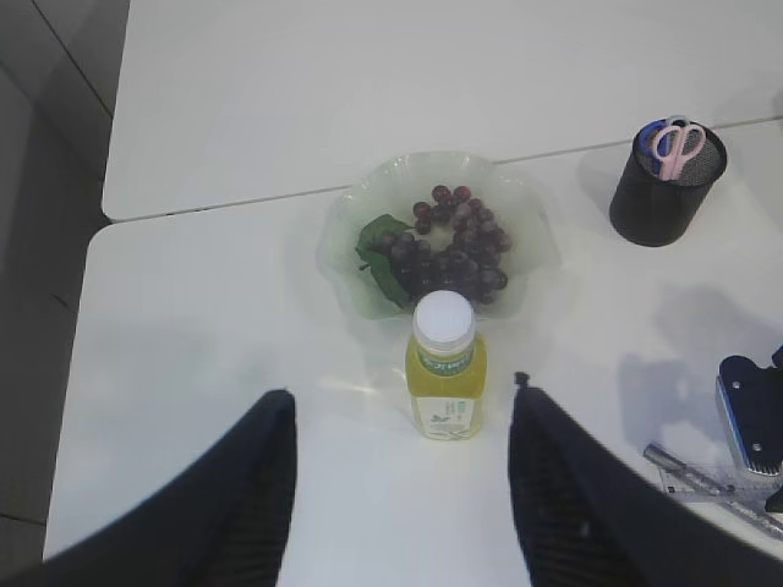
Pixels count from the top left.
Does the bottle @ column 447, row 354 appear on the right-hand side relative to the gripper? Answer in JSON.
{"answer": true}
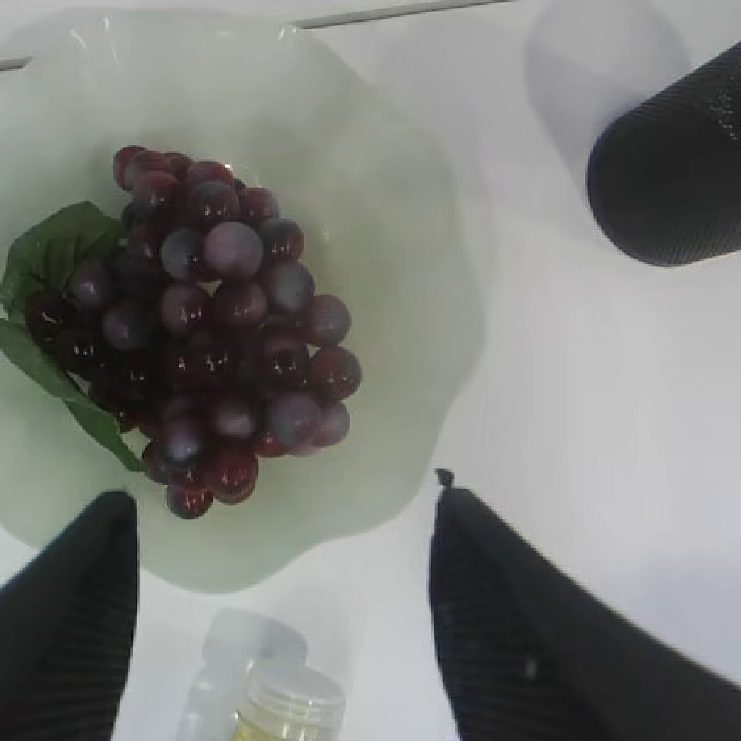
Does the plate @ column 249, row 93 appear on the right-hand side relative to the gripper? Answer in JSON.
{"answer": false}
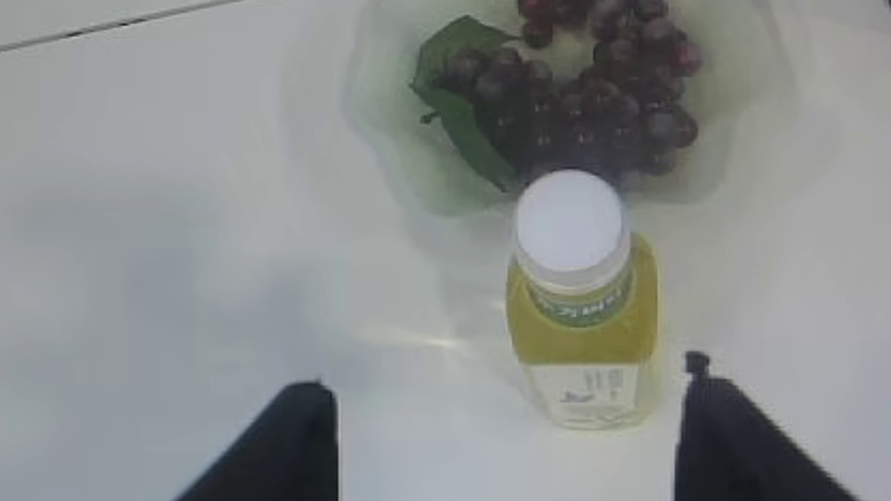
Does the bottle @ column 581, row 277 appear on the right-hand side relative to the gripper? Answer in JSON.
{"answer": true}
